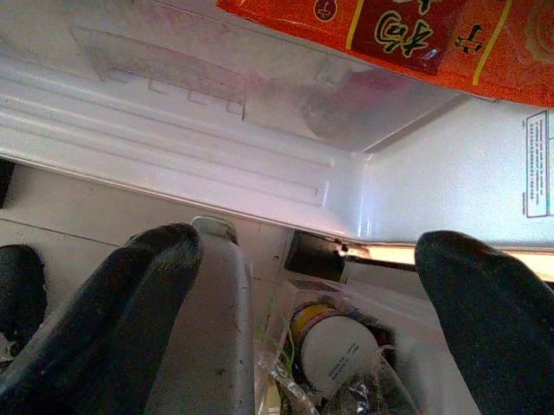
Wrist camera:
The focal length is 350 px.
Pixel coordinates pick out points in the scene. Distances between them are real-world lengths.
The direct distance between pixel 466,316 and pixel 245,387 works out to 0.060 m.
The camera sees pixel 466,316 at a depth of 0.082 m.
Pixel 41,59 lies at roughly 0.437 m from the camera.
